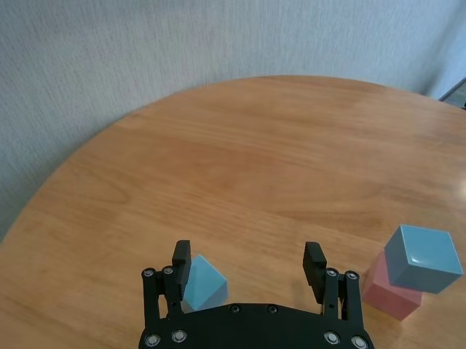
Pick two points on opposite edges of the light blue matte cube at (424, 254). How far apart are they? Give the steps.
True size ~ 4.0 cm
Edge pixels: (419, 290), (429, 228)
Apparent size = sqrt((429 - 419)**2 + (290 - 228)**2) = 63 px
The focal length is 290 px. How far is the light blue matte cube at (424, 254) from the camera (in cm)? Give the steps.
Distance from the camera = focal length * true size / apparent size = 290 * 4.0 / 63 = 18.4 cm
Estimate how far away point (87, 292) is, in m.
0.22
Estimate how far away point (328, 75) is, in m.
0.73
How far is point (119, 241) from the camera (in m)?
0.26
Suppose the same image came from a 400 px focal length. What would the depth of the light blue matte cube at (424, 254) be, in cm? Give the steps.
Distance from the camera = focal length * true size / apparent size = 400 * 4.0 / 63 = 25.4 cm
